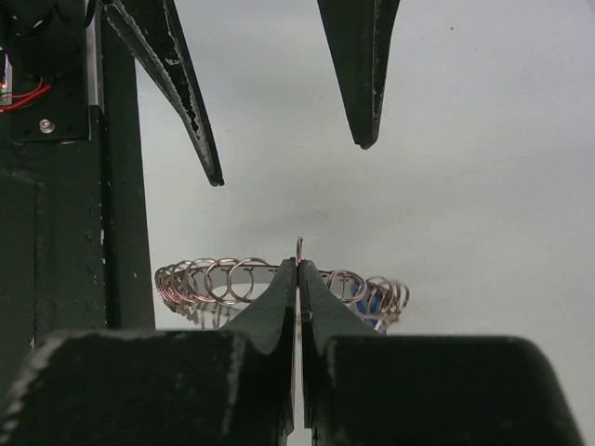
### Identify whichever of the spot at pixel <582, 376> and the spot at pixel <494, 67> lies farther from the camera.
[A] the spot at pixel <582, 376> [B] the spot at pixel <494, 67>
B

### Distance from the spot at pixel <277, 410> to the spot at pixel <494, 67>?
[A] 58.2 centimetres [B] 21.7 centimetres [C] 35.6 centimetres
A

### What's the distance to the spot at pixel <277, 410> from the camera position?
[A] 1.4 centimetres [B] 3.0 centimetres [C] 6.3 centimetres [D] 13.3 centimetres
C

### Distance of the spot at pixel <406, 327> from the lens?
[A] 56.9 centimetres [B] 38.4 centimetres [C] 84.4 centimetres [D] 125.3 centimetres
B

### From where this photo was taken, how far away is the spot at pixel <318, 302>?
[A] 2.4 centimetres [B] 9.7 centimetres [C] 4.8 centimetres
B

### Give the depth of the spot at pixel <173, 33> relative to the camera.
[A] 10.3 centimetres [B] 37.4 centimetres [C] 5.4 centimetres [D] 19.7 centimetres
A

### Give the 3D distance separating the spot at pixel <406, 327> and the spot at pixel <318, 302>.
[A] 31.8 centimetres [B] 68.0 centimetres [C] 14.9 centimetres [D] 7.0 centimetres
A

